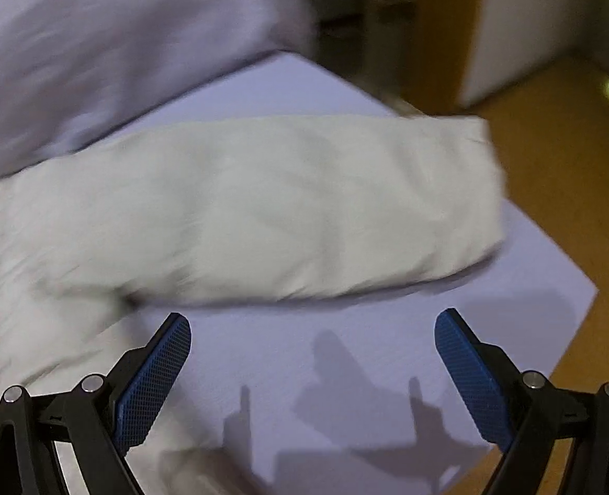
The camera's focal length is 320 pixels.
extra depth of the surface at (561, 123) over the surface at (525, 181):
200 mm
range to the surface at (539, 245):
230 mm
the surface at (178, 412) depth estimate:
194 mm
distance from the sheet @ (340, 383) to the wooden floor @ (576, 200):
1589 mm
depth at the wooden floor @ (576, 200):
1121 mm
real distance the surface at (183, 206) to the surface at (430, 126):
247 mm
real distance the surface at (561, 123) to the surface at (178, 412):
2238 mm
